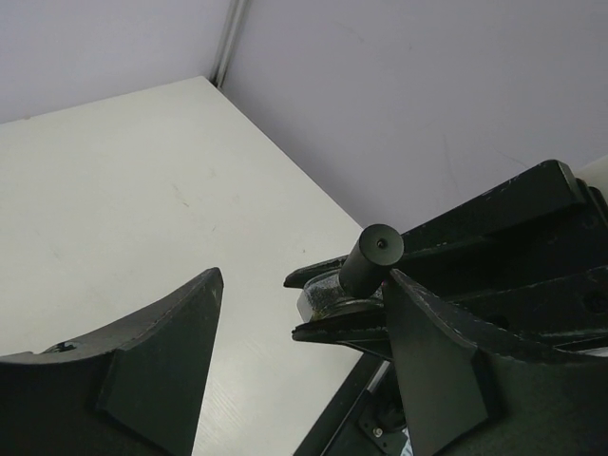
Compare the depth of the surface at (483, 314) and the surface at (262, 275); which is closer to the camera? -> The surface at (483, 314)
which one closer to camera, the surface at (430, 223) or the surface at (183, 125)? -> The surface at (430, 223)
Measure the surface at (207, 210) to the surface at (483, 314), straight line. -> 60.6 cm
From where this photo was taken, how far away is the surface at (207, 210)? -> 69.3 cm
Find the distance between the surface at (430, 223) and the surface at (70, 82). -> 73.9 cm
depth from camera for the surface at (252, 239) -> 69.7 cm
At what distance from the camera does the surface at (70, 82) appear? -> 66.2 cm
